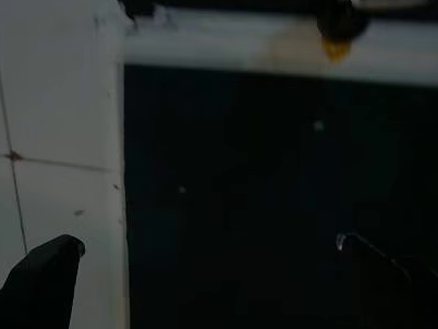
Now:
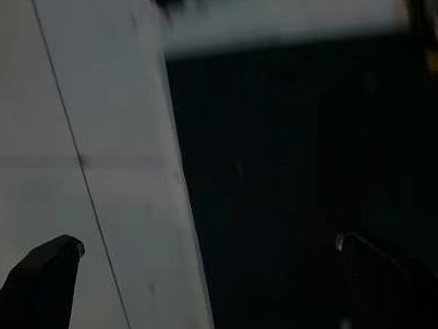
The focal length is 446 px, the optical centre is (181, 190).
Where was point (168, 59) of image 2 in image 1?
[127, 65]
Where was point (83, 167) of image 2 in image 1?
[13, 161]
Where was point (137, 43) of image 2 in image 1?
[97, 46]
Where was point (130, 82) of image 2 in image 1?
[81, 84]
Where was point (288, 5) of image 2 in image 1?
[257, 41]
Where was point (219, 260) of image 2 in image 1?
[146, 272]
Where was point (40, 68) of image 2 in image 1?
out of view
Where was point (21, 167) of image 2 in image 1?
out of view
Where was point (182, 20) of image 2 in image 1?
[149, 32]
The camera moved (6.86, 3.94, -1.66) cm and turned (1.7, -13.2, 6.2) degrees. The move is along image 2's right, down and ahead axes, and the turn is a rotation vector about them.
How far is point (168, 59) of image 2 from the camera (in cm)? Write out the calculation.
Same point in image 1: (127, 65)
Lens distortion: small
With the camera's turn undone = (127, 65) rotated by (-1.7, 13.2, -6.2) degrees = (218, 81)
Shift in x = 218 - 168 = 50 px
Pixels from centre = 218 - 181 = 37 px
Depth = (focal length × move right - pixels from centre × move ahead) / shift = (446 × 6.86 - 37 × (-1.66)) / 50 = (3059.56 - (-61.42)) / 50 = 3120.98 / 50 = 62.4 cm
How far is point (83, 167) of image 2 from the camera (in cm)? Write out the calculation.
Same point in image 1: (13, 161)
Lens distortion: small
With the camera's turn undone = (13, 161) rotated by (-1.7, 13.2, -6.2) degrees = (121, 187)
Shift in x = 121 - 83 = 38 px
Pixels from centre = 121 - 181 = -60 px
Depth = (focal length × move right - pixels from centre × move ahead) / shift = (446 × 6.86 - (-60) × (-1.66)) / 38 = (3059.56 - 99.6) / 38 = 2959.96 / 38 = 77.9 cm
